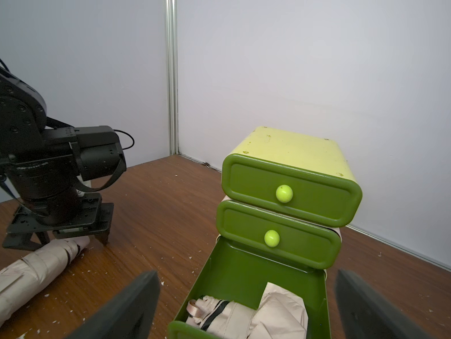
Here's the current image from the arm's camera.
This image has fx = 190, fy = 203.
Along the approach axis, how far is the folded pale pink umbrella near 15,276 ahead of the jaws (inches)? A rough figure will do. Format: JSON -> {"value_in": 5}
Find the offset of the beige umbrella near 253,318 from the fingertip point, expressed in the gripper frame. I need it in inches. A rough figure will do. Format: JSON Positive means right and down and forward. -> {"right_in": 1, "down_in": 7, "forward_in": 3}
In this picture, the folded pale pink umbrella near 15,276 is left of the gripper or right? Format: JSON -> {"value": "left"}
